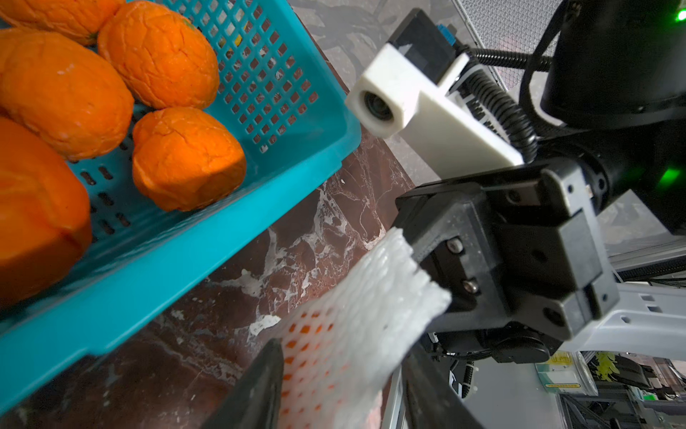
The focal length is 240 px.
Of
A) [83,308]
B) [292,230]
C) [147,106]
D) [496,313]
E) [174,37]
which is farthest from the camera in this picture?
[292,230]

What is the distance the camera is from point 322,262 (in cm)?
25.7

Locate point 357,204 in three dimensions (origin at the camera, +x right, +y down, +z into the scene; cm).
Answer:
(2.3, -1.2, 34.2)

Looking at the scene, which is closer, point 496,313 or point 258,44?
point 496,313

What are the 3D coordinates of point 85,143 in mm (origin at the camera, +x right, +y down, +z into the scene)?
(-134, -34, 125)

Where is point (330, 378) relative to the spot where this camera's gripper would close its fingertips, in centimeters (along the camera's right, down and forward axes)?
(-0.4, 0.3, -1.3)

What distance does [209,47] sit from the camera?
18.0 centimetres

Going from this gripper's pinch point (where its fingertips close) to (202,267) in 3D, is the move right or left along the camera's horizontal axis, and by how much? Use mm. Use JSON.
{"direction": "left", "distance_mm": 48}

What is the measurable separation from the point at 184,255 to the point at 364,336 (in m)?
0.066

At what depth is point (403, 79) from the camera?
0.346 ft

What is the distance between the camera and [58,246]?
0.321ft

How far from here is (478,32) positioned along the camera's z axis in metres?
0.336

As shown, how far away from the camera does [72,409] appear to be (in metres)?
0.116

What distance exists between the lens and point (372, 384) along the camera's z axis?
0.078 meters

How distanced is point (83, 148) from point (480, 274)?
0.211 meters

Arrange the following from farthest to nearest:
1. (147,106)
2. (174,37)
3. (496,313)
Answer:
(147,106) > (174,37) > (496,313)

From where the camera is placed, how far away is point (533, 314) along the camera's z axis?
0.351 ft

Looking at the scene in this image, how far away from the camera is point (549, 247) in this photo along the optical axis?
96mm

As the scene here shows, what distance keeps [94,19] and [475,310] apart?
27.2 cm

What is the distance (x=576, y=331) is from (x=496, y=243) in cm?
4.1

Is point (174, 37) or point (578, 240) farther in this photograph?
point (174, 37)

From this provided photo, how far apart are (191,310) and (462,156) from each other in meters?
0.190

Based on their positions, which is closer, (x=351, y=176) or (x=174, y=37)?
(x=174, y=37)

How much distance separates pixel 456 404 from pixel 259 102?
0.235 m

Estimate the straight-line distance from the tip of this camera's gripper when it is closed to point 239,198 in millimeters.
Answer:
72

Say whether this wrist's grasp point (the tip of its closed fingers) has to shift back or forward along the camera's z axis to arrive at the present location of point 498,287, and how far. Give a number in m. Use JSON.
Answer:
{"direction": "forward", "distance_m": 0.020}

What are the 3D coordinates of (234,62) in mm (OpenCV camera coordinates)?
(-94, -125, 212)
